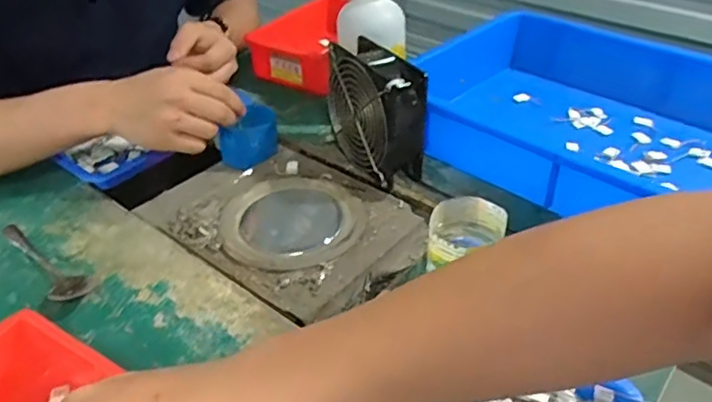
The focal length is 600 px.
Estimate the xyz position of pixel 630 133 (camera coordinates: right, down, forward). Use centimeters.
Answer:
(29.9, -7.4, 64.7)

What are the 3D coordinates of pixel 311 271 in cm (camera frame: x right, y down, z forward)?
(-3.8, 6.0, 51.2)

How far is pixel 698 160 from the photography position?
1.963ft

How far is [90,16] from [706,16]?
3.200ft

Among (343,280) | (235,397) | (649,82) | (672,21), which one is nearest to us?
(235,397)

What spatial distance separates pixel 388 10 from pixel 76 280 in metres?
0.40

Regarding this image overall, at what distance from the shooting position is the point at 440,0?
1316 millimetres

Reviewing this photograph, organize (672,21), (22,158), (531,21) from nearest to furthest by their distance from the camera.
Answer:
(22,158)
(531,21)
(672,21)

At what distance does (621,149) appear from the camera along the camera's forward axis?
0.62 meters

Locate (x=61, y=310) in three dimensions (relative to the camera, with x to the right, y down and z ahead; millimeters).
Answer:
(-232, 85, 474)

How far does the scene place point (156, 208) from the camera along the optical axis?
58.4 cm

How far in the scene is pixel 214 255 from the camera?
0.53 m

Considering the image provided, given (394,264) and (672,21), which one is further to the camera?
(672,21)

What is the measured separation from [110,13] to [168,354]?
0.42m

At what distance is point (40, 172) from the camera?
613 millimetres

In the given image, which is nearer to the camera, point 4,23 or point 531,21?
point 4,23

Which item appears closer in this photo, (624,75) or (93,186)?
(93,186)

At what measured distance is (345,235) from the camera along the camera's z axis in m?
0.55

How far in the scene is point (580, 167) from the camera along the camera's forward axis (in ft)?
1.63

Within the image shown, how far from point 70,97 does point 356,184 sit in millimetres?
282

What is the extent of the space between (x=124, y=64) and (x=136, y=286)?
0.33 metres

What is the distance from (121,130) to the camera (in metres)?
0.56

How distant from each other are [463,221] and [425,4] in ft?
3.10
